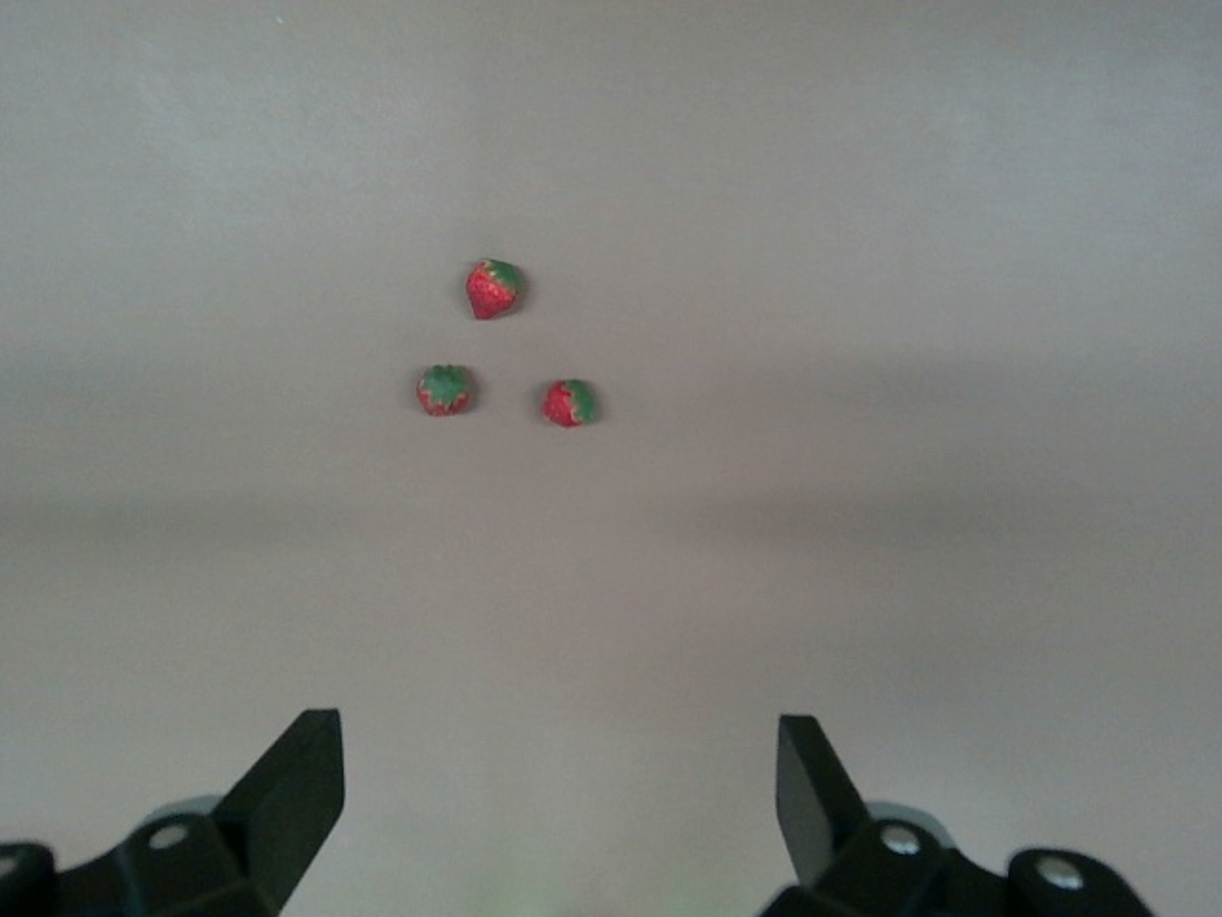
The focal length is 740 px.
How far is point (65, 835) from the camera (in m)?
0.595
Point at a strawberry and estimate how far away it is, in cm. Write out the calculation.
Location: (493, 285)
Opposite edges: (493, 260), (493, 316)
Size in the image = 316 - 260 = 56 px
Real size ≈ 3.3 cm
Depth = focal length · real size / size in the image = 740 · 3.3 / 56 = 43.6 cm
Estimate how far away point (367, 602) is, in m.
0.537
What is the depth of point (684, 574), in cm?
53.6
